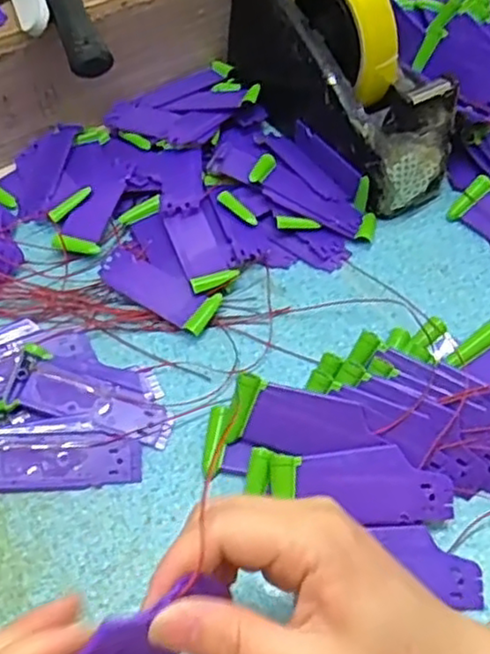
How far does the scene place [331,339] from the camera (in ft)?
1.325

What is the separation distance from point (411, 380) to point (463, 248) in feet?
0.444

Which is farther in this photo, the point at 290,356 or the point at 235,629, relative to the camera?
the point at 290,356

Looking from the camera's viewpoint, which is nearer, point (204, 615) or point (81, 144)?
point (204, 615)

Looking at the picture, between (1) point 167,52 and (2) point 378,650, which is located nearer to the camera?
(2) point 378,650

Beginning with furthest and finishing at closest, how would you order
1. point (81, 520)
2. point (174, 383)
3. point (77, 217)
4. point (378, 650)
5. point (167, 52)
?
point (167, 52), point (77, 217), point (174, 383), point (81, 520), point (378, 650)

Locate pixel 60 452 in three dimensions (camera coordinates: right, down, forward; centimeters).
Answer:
(-9.6, 6.5, 35.1)

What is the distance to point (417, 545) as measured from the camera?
1.064 ft

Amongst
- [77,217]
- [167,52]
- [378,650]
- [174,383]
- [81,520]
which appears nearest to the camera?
[378,650]

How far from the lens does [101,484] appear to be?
34.9 centimetres

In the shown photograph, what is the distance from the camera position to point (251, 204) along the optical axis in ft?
1.471

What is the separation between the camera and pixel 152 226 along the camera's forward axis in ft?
1.435

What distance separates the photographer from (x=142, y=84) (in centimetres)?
51.5

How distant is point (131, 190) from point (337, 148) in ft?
0.464

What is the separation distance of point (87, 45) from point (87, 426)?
0.715ft

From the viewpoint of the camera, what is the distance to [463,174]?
1.565 feet

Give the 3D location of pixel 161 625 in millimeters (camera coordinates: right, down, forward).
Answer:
(-27, 98, 219)

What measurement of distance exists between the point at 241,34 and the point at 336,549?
406 mm

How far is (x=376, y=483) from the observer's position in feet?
1.094

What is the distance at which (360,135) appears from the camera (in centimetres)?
43.9

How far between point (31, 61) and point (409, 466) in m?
0.348

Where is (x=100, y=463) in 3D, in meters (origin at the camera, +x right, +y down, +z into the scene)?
(-0.075, 0.071, 0.351)

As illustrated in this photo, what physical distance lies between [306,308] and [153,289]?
0.308ft
